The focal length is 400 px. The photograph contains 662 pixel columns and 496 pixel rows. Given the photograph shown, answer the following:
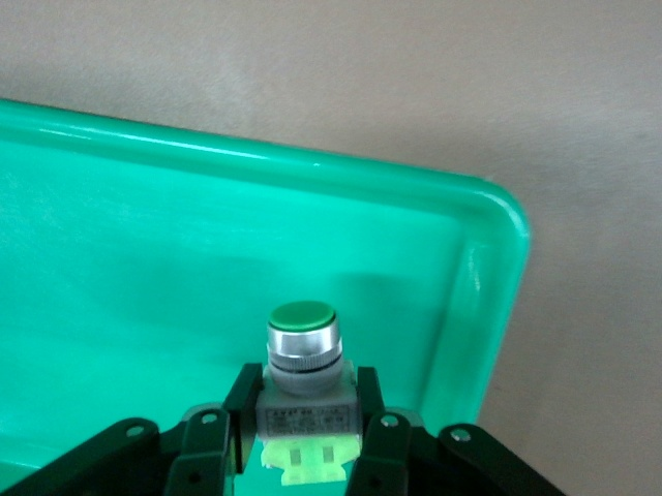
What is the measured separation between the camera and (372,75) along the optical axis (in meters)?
0.178

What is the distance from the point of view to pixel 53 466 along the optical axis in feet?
0.310

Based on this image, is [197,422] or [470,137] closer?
[197,422]

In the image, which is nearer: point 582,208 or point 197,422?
point 197,422

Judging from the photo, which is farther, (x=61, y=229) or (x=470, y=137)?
(x=61, y=229)

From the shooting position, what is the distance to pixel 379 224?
195 mm

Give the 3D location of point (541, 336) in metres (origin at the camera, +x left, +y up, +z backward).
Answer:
(-0.108, -0.044, -0.208)

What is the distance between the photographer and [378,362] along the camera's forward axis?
0.716 ft

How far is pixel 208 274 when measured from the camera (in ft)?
0.692

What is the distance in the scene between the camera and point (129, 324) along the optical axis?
0.223m

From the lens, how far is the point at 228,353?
8.83 inches

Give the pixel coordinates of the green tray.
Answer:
(156,258)

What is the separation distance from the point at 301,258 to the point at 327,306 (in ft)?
0.173

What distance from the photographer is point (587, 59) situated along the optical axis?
170 millimetres

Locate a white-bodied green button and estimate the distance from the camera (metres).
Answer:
(302,333), 0.139 metres

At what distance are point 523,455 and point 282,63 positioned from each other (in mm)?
248

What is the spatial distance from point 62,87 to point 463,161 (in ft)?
0.636

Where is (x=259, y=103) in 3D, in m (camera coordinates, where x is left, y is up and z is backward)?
(0.035, 0.069, -0.185)

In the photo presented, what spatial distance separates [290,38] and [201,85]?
4.6 centimetres
